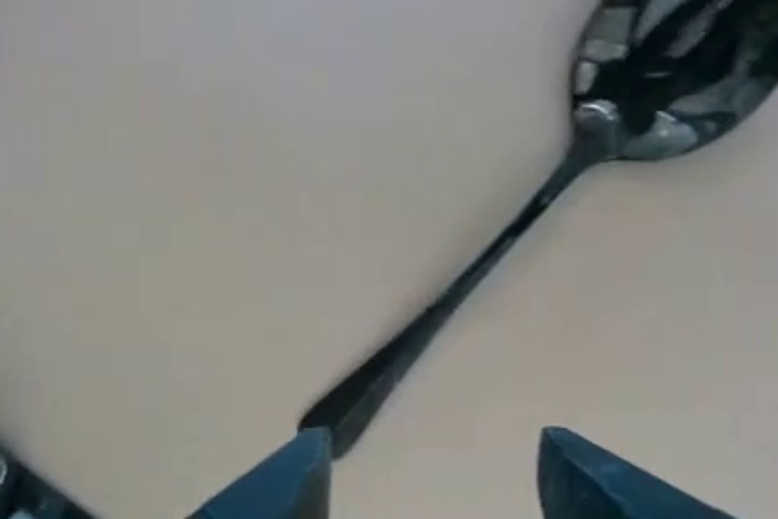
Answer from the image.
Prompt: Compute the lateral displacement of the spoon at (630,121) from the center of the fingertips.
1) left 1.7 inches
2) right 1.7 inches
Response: 2)

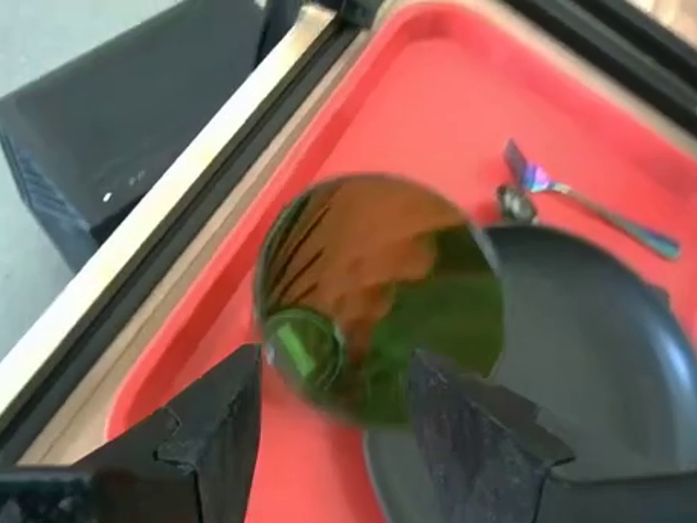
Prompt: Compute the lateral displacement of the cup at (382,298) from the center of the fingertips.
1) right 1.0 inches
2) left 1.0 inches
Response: 1)

